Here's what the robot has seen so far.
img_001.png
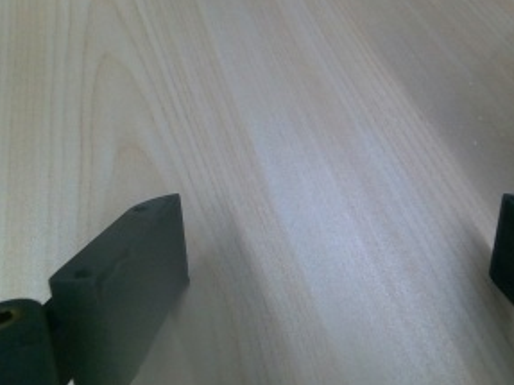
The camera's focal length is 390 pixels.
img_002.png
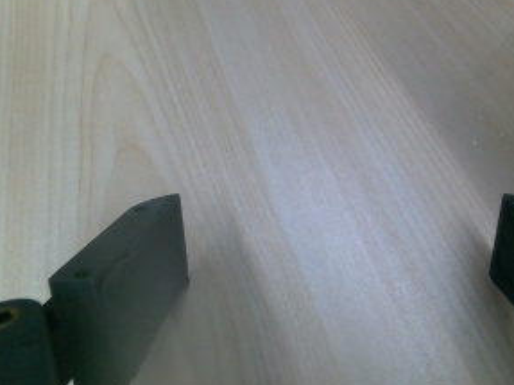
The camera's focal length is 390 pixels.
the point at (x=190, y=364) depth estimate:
94 mm
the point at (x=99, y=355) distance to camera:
62 mm
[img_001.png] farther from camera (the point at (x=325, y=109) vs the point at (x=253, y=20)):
the point at (x=253, y=20)
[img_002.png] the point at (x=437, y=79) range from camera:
129 mm
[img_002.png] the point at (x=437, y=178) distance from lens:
110 mm
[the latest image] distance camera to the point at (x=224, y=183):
118 mm
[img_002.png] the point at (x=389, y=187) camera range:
111 mm
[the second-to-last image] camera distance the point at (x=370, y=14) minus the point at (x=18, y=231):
30 mm
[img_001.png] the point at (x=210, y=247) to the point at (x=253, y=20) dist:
94 mm
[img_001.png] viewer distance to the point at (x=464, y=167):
111 mm
